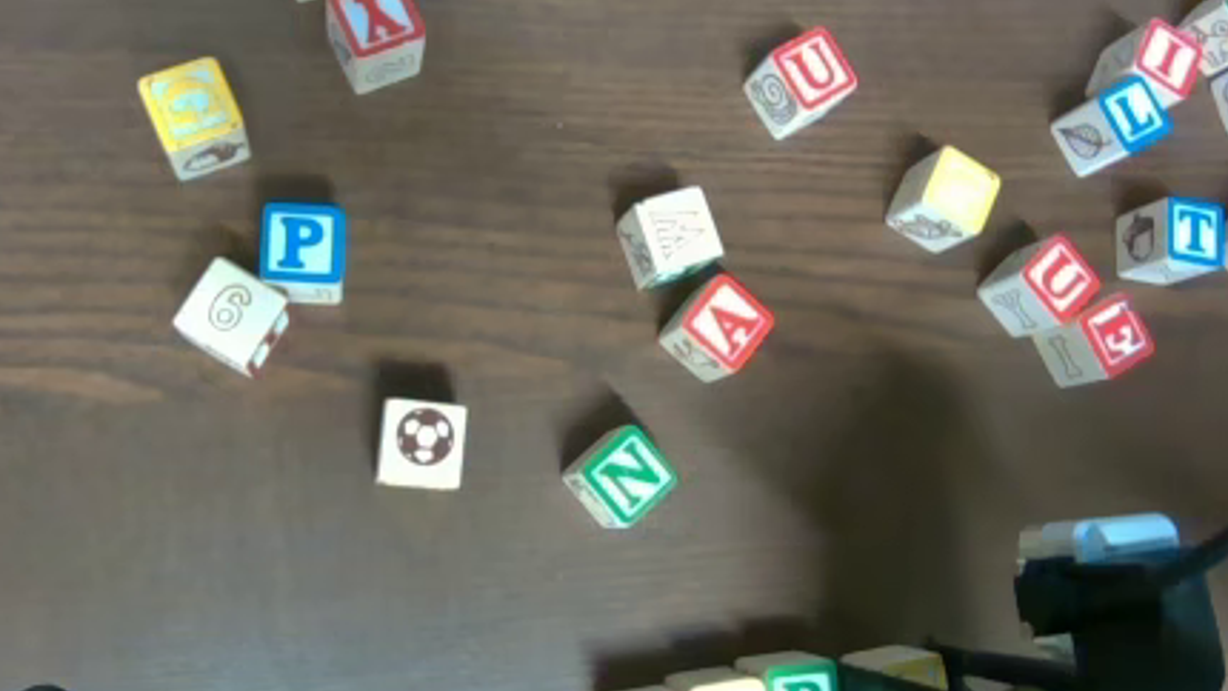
Query: In a Ken Burns effect going from the pale block at (424, 426) to the red-lettered cube at (723, 324), does the view drift left or right?
A: left B: right
Result: B: right
Query: To increase the gap between the pale block at (424, 426) and the red-lettered cube at (723, 324) by moving only the pale block at (424, 426), do I sweep it left or right in the image?
A: right B: left
Result: B: left
